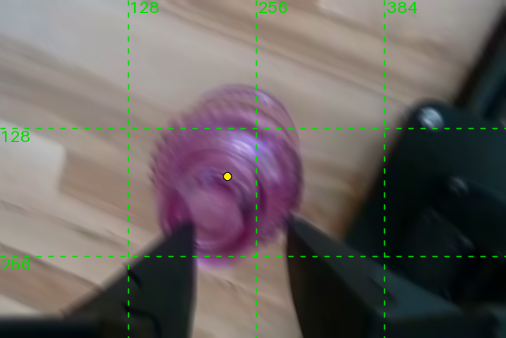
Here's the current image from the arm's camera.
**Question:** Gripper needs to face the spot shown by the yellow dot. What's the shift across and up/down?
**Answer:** left: 0 cm, up: 1 cm

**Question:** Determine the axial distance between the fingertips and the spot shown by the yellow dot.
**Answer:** about 2 cm

